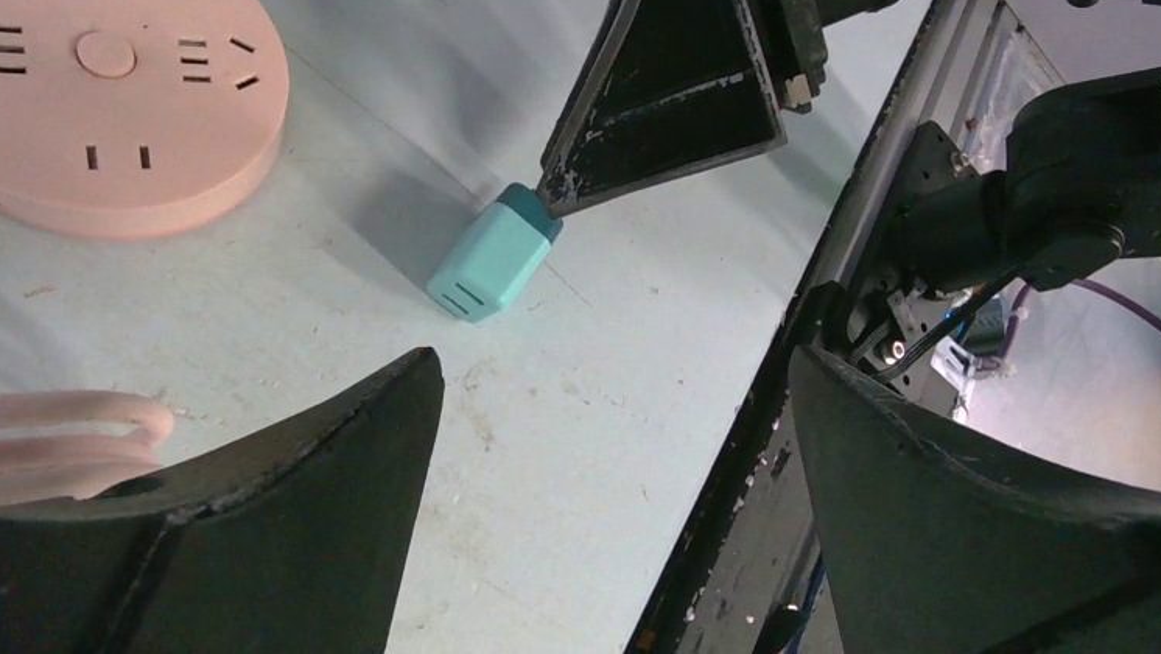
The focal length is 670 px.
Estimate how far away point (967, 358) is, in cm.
43.6
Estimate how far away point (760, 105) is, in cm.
20.1
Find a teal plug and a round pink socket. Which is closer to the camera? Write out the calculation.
Teal plug: at (495, 257), depth ~ 24.0 cm
Round pink socket: at (128, 81), depth ~ 20.3 cm
Depths: 20.3 < 24.0
Closer: round pink socket
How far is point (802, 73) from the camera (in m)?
0.21
